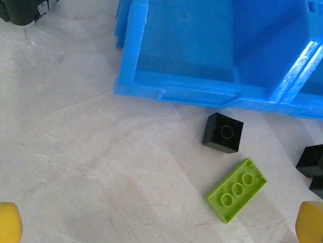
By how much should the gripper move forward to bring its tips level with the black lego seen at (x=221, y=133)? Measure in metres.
Roughly 0.169m
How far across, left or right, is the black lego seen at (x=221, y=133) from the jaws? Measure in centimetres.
Right 6.5cm
